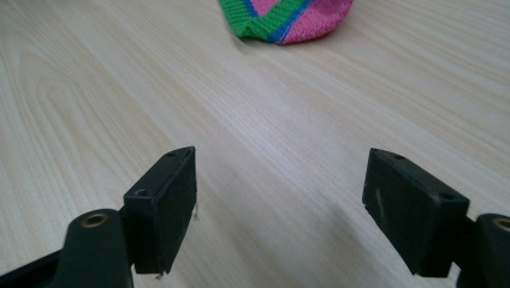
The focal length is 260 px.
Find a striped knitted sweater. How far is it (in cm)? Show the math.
Position in the image: (284, 22)
Edges: (229, 22), (339, 22)
Size in pixels = 339 - 229 = 110 px
True size: about 7.6 cm
Depth = focal length * true size / size in pixels = 260 * 7.6 / 110 = 18.0 cm
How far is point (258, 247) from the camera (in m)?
0.12
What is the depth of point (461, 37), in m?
0.17
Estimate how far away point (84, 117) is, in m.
0.16
